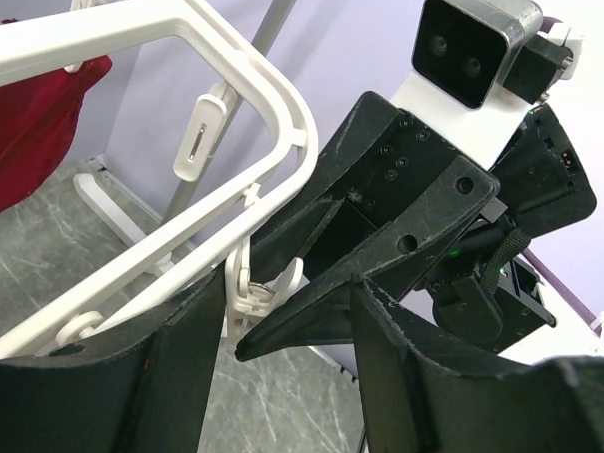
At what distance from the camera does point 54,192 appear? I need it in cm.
About 64 cm

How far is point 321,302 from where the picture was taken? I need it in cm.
About 16 cm

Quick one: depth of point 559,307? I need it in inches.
About 11 in

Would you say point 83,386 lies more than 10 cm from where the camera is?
No

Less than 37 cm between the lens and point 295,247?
Yes

